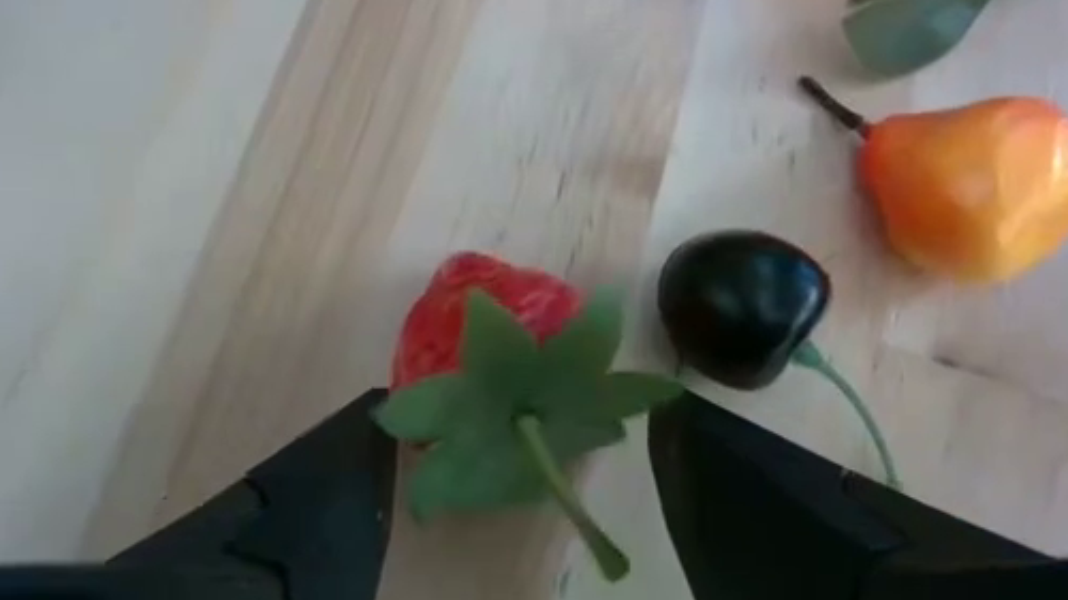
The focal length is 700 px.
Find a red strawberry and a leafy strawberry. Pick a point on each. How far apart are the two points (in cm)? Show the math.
Red strawberry: pixel (535, 295), depth ≈ 9.6 cm
Leafy strawberry: pixel (522, 408), depth ≈ 9.2 cm
Difference across the image ≈ 1.5 cm
Depth difference = 9.6 - 9.2 = 0.4 cm
Total distance = √(difference across the image² + depth difference²) = √(1.5² + 0.4²) = 1.6 cm
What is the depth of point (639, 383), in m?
0.09
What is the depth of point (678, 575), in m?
0.11
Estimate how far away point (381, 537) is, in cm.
9.4
